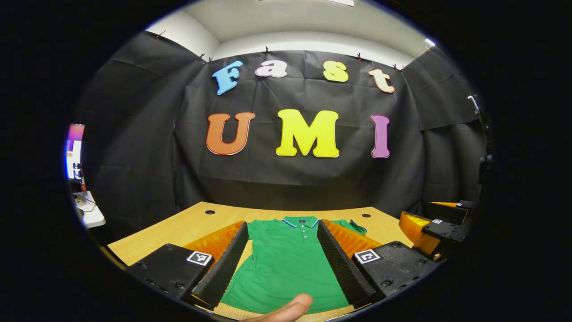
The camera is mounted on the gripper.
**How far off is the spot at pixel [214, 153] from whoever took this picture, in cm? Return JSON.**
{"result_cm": 72.5}

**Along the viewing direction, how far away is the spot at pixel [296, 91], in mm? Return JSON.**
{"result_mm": 735}

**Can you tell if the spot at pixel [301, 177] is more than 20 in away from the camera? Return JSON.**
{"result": true}

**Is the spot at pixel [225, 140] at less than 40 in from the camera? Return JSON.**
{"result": true}

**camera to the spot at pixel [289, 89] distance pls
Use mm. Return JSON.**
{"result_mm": 736}

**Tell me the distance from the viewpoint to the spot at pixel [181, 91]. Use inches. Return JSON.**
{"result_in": 26.7}

